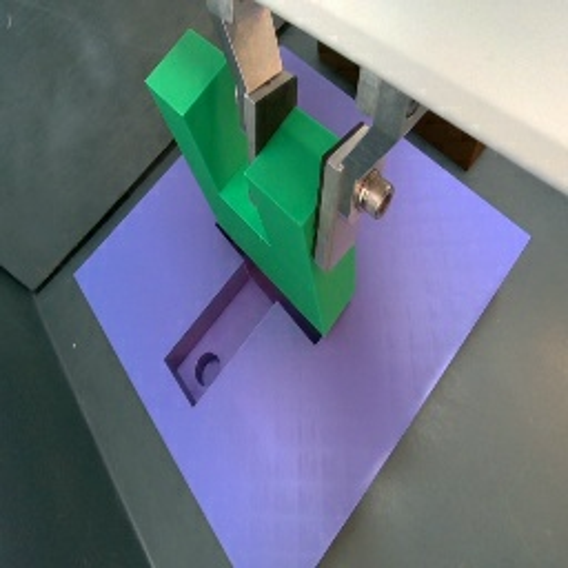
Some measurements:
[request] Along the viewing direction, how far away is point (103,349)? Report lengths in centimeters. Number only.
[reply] 30.6
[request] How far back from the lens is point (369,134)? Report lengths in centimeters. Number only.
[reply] 10.6
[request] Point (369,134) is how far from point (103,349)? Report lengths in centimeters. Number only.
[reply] 28.2
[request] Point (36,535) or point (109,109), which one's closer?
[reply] point (36,535)
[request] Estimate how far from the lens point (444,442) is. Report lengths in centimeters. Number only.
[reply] 23.6
